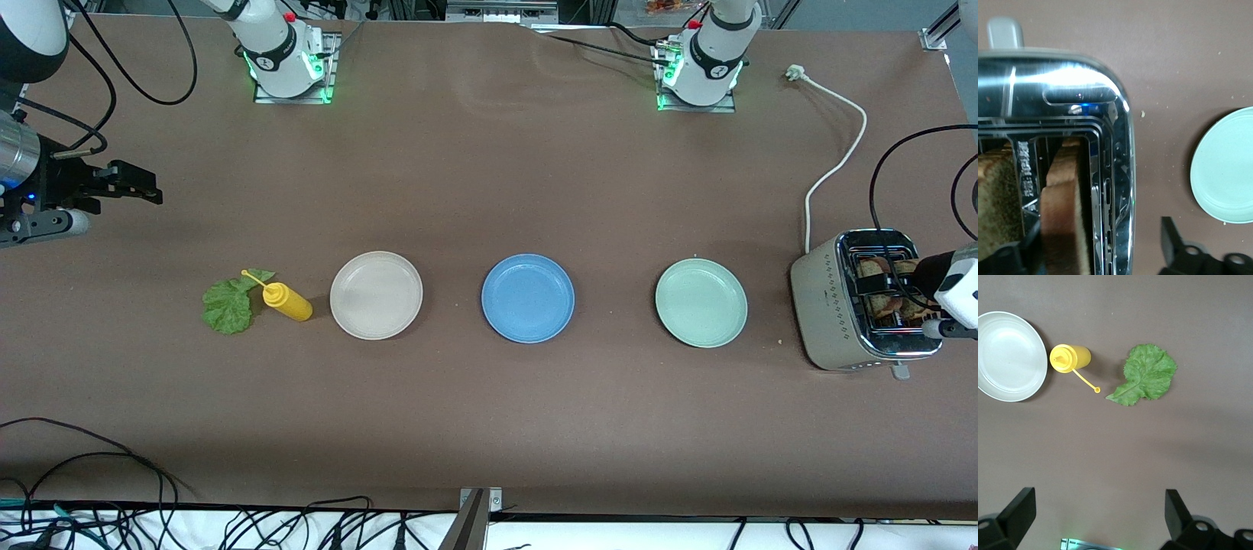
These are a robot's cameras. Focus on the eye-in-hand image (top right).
Between the pale green plate at pixel (1247,163) and the toaster at pixel (1078,74), the one closer to the camera is the toaster.
The photo places pixel (1003,110) at a depth of 14.2 centimetres.
The depth of pixel (1042,134) is 14.9 centimetres.
The estimated depth of pixel (1190,58) from the camera is 32.4 centimetres.
In this image, the depth of pixel (985,132) is roughly 14.5 centimetres.
In this photo, of pixel (1206,186) and pixel (1012,97), the one closer to the camera is pixel (1012,97).
